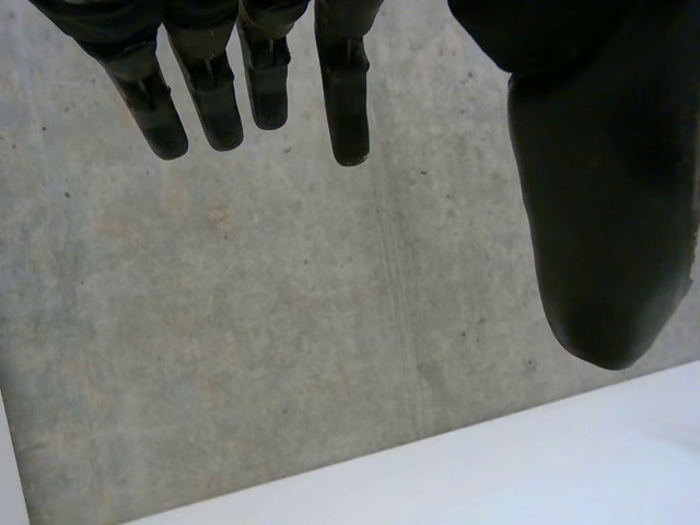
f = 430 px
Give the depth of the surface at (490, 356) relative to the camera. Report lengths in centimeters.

Roughly 72.1 cm from the viewpoint.

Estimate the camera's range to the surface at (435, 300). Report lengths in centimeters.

69.9 cm from the camera.

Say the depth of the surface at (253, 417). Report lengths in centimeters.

Roughly 64.1 cm from the viewpoint.

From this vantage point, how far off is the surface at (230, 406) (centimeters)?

Approximately 63.4 cm.

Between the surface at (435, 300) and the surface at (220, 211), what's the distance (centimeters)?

Approximately 36.3 cm.

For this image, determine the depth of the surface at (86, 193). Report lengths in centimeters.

I'd estimate 59.1 cm.

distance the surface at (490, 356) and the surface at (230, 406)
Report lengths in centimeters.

About 42.6 cm.

